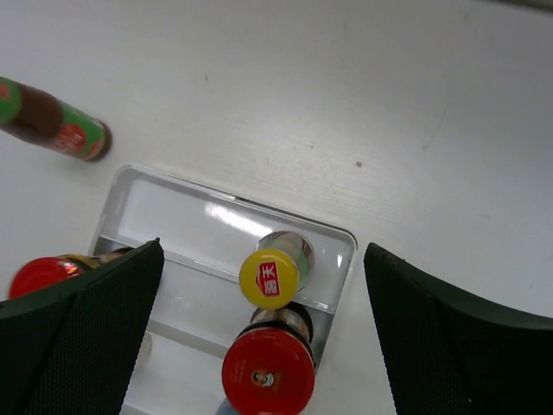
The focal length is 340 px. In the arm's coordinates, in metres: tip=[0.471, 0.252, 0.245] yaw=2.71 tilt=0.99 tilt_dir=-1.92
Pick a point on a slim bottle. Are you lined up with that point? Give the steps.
Slim bottle: pixel (35, 117)
Going straight down, the gripper lands at: (273, 249)
Error right in the picture ≈ -0.229 m
Error up in the picture ≈ 0.116 m
Picture right, in the arm's axes = (cos(yaw), sin(yaw)) = (cos(2.71), sin(2.71)) = (-0.908, 0.418)
Picture up, in the arm's axes = (-sin(yaw), cos(yaw)) = (-0.418, -0.908)
Move = error right × picture right + error up × picture up = -0.229 × (-0.908, 0.418) + 0.116 × (-0.418, -0.908) = (0.159, -0.201) m
Target = tip + move = (0.471, 0.252) + (0.159, -0.201) = (0.630, 0.051) m
Distance to move = √(0.159² + (-0.201)²) = 0.256 m
Lined up (within 0.02 m)? 0.256 ≥ 0.02, so no
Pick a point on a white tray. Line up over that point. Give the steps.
White tray: pixel (208, 228)
Going straight down, the gripper lands at: (273, 249)
Error right in the picture ≈ -0.099 m
Error up in the picture ≈ 0.021 m
Picture right, in the arm's axes = (cos(yaw), sin(yaw)) = (cos(2.71), sin(2.71)) = (-0.908, 0.418)
Picture up, in the arm's axes = (-sin(yaw), cos(yaw)) = (-0.418, -0.908)
Move = error right × picture right + error up × picture up = -0.099 × (-0.908, 0.418) + 0.021 × (-0.418, -0.908) = (0.081, -0.060) m
Target = tip + move = (0.471, 0.252) + (0.081, -0.060) = (0.552, 0.192) m
Distance to move = √(0.081² + (-0.060)²) = 0.101 m
Already lined up (within 0.02 m)? 0.101 ≥ 0.02, so no
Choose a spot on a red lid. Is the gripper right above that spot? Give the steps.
Red lid: pixel (268, 365)
Going straight down, the gripper lands at: (273, 249)
Error right in the picture ≈ -0.010 m
Error up in the picture ≈ -0.081 m
Picture right, in the arm's axes = (cos(yaw), sin(yaw)) = (cos(2.71), sin(2.71)) = (-0.908, 0.418)
Picture up, in the arm's axes = (-sin(yaw), cos(yaw)) = (-0.418, -0.908)
Move = error right × picture right + error up × picture up = -0.010 × (-0.908, 0.418) + (-0.081) × (-0.418, -0.908) = (0.043, 0.069) m
Target = tip + move = (0.471, 0.252) + (0.043, 0.069) = (0.514, 0.321) m
Distance to move = √(0.043² + 0.069²) = 0.081 m
Lined up (within 0.02 m)? 0.081 ≥ 0.02, so no
